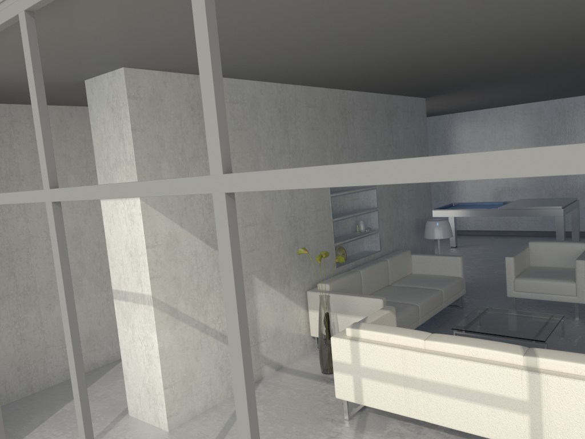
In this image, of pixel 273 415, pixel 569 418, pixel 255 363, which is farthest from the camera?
pixel 255 363

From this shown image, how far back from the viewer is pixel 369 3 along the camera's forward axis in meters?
2.40

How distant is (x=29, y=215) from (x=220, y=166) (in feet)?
12.2

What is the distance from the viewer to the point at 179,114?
11.9ft

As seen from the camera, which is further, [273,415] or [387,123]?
[387,123]

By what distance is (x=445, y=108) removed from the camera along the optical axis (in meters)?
8.80

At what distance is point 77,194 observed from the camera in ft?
5.94

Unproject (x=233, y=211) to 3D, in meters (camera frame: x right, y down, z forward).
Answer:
(-0.16, -0.02, 1.36)

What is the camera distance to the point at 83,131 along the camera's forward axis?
479cm

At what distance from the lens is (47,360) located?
4.53 meters

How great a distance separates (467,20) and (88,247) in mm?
3793

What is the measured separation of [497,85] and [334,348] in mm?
4290

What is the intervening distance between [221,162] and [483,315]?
4.17 meters

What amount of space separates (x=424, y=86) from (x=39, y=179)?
4012mm

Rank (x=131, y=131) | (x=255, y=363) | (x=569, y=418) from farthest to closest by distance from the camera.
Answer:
1. (x=255, y=363)
2. (x=131, y=131)
3. (x=569, y=418)

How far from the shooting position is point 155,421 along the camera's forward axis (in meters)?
3.64

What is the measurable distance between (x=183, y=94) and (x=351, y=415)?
257 centimetres

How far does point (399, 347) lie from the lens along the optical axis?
315 centimetres

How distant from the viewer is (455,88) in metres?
6.10

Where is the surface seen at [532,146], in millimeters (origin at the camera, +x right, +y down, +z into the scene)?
(4452, -1364, 9411)

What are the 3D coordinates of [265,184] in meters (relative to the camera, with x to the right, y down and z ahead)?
(-0.07, -0.09, 1.24)

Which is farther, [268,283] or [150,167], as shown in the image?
[268,283]
